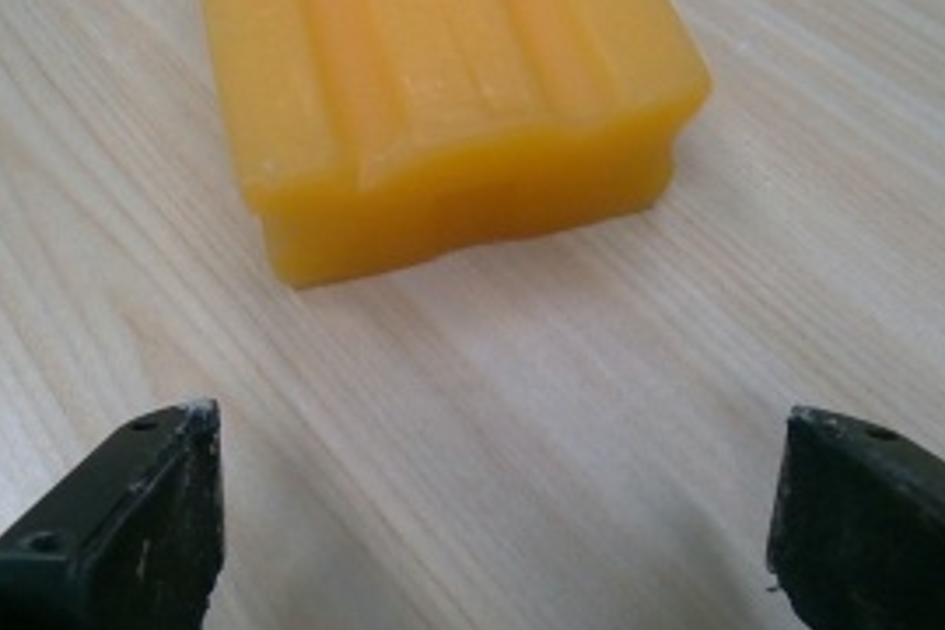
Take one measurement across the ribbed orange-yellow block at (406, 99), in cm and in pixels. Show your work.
Physical size ≈ 7.1 cm
Edges: (229, 132), (694, 47)
Size in the image = √((694 − 229)² + (132 − 47)²) = 473 px
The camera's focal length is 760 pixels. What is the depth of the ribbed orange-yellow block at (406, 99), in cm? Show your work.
Depth = focal length × physical size ÷ size in the image = 760 × 7.1 ÷ 473 = 11.4 cm
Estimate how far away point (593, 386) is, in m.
0.125
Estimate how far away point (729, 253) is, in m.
0.133
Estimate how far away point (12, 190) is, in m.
0.146
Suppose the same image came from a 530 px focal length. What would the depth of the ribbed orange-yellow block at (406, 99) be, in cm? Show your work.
Depth = focal length × physical size ÷ size in the image = 530 × 7.1 ÷ 473 = 8.0 cm
